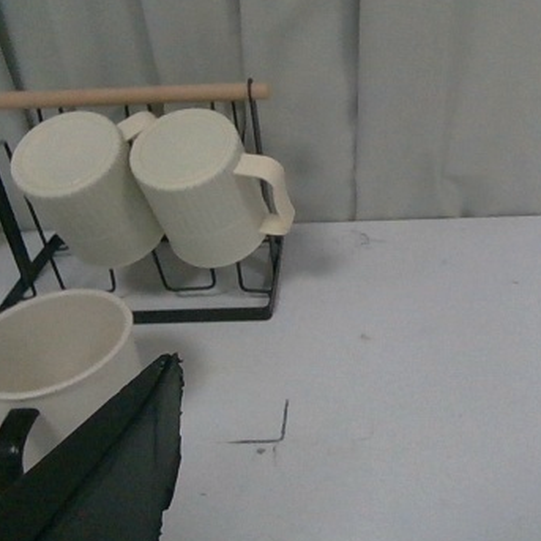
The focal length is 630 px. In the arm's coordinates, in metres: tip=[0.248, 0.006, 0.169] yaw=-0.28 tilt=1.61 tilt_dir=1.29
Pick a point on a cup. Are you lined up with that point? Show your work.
Cup: at (51, 360)
Where the gripper would land if lowered straight down: below the image
Error right in the image ≈ -0.220 m
Error up in the image ≈ 0.244 m
Image right, in the arm's axes = (cos(yaw), sin(yaw)) = (cos(-0.28), sin(-0.28)) = (0.961, -0.276)
Image up, in the arm's axes = (-sin(yaw), cos(yaw)) = (0.276, 0.961)
Move = error right * image right + error up * image up = -0.220 * (0.961, -0.276) + 0.244 * (0.276, 0.961) = (-0.144, 0.295) m
Target = tip + move = (0.248, 0.006) + (-0.144, 0.295) = (0.104, 0.301) m
Length of the move = sqrt((-0.144)^2 + 0.295^2) = 0.328 m
Lined up (within 0.02 m)? 0.328 >= 0.02, so no
